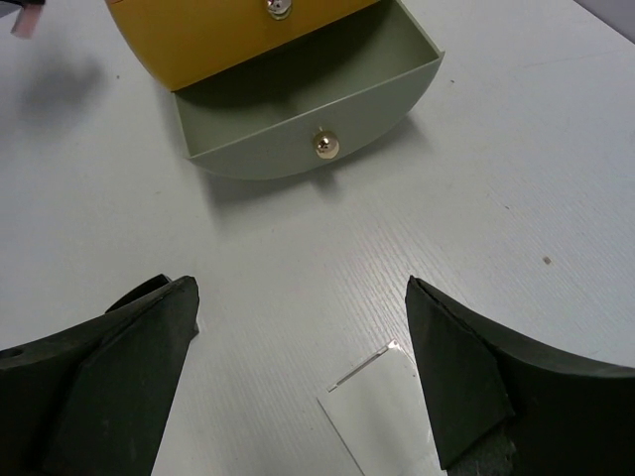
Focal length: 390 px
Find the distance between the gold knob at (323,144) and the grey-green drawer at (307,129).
Roughly 2.0 cm.
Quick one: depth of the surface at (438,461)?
Somewhere near 27.5 cm.
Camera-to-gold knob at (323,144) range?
I'd say 32.5 cm.
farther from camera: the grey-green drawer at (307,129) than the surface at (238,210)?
no
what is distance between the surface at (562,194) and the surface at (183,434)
I'd say 37.9 cm.
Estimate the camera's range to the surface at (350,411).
Its depth is about 29.6 cm.
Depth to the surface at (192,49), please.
30.6 cm.
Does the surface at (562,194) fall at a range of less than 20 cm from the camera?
no
